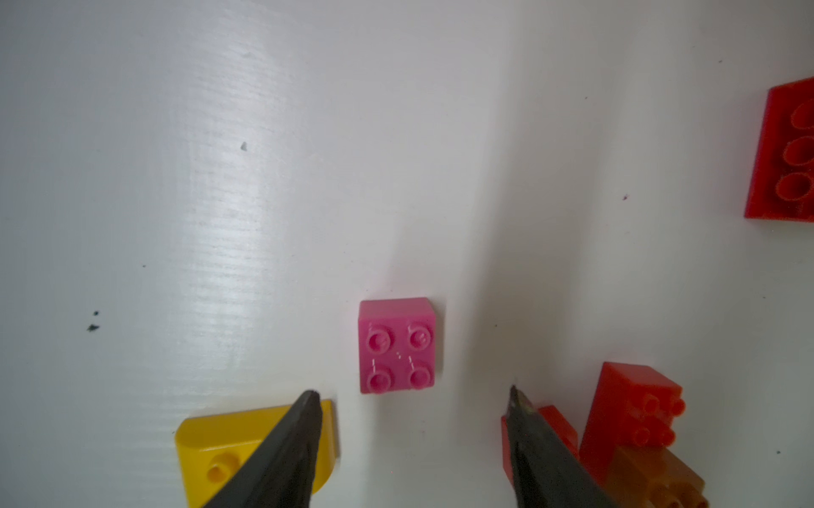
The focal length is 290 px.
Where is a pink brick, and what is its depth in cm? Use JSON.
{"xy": [397, 346], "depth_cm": 11.2}
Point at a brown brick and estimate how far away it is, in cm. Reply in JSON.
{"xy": [651, 479], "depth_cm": 12.7}
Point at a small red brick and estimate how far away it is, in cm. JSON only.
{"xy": [634, 409], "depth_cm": 14.0}
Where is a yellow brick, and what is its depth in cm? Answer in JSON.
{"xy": [210, 449], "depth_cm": 11.0}
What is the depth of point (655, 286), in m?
0.16
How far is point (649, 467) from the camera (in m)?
0.13
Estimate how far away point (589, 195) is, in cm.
14.0
